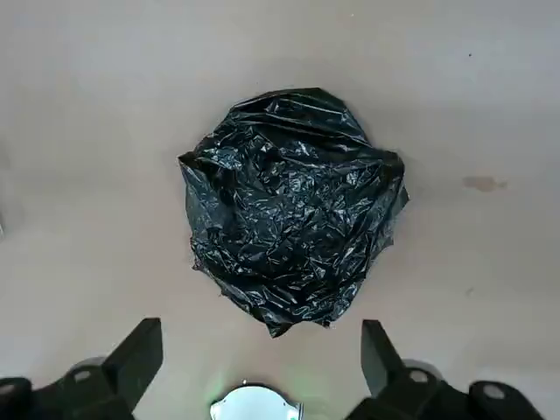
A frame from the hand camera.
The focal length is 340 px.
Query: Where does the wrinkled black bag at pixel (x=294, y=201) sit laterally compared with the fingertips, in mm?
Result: Right by 22 millimetres
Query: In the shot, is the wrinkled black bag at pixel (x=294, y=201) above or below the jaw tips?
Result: Above
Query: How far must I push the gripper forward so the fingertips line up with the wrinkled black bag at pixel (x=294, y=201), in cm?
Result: 39.5 centimetres
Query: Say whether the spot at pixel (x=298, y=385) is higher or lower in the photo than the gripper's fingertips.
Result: Lower
